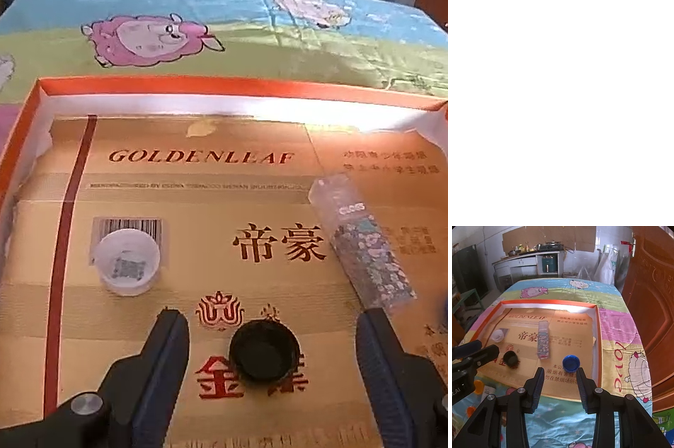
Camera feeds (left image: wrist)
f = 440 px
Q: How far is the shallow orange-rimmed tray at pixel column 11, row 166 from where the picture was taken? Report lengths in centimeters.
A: That's 20.7 centimeters.
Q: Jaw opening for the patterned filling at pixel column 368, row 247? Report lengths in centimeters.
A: Looks like 2.5 centimeters.
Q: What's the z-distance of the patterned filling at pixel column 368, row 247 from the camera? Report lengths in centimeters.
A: Looks like 21.0 centimeters.
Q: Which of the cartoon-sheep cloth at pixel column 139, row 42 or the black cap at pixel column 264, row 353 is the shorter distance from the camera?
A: Should be the black cap.
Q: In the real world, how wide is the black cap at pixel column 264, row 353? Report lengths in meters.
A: Maybe 0.031 meters.
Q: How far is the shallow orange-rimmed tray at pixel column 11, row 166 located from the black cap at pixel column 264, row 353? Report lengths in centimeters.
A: approx 16.6 centimeters
